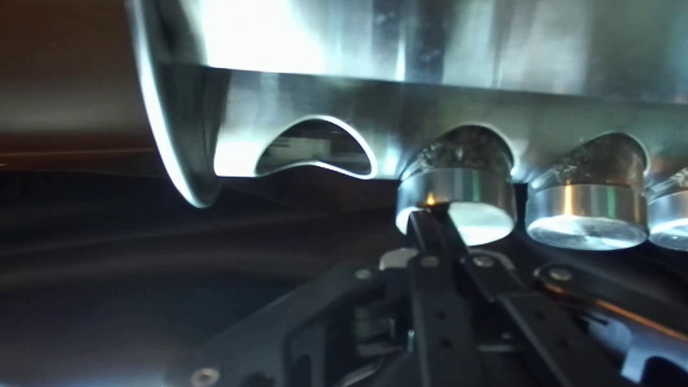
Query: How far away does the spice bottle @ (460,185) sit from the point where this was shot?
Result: 0.159 metres, roughly.
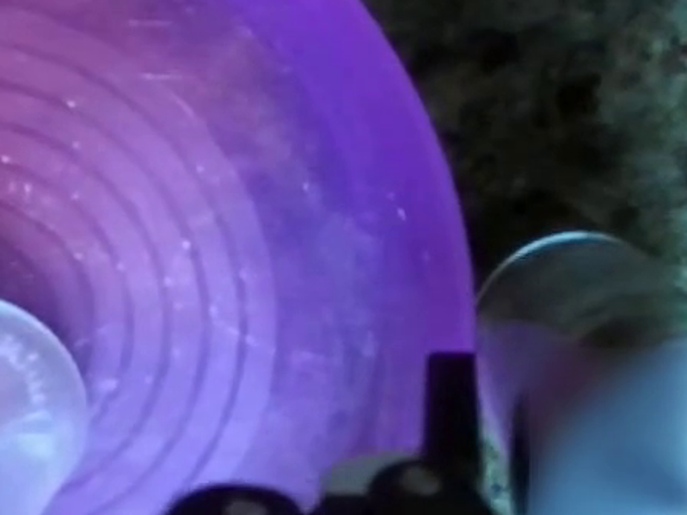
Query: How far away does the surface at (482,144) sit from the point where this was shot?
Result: 0.209 metres, roughly.
